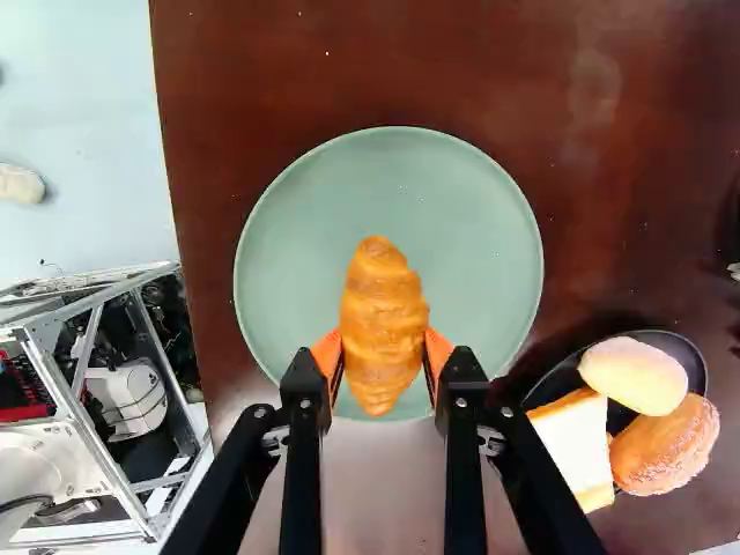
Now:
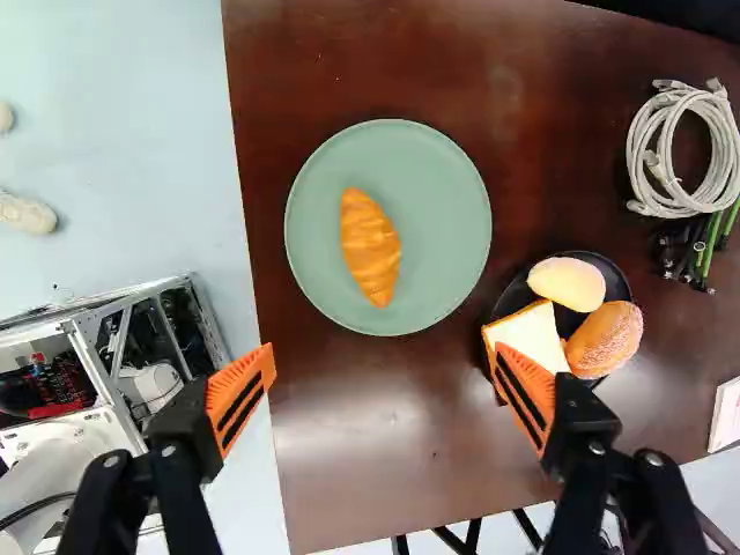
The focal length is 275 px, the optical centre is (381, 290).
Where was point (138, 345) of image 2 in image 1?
[111, 344]
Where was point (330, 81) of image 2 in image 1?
[317, 56]
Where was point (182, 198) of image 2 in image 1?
hidden
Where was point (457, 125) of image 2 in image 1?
[512, 139]
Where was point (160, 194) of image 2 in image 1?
[153, 170]
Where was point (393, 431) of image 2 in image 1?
[375, 518]
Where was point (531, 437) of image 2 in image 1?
moved
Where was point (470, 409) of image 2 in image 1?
hidden
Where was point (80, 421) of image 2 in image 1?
[39, 433]
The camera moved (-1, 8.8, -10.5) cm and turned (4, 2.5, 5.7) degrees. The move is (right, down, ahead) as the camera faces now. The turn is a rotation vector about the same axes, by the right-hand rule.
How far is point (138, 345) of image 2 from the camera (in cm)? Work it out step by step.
In image 1: (111, 344)
Lens distortion: too large to triangulate
Depth by eye ≈ 66.6 cm
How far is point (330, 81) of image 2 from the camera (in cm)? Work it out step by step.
In image 1: (317, 56)
Lens distortion: small
With the camera's turn undone = (317, 56) rotated by (-4, -2.5, -5.7) degrees = (287, 92)
Disparity in x = 287 - 330 = -43 px
Pixels from centre = 287 - 381 = -94 px
Depth = (focal length * move right - pixels from centre * move ahead) / disparity = (275 * (-1) - (-94) * (-10.5)) / (-43) = (-275 - 987) / (-43) = -1262 / (-43) = 29.3 cm
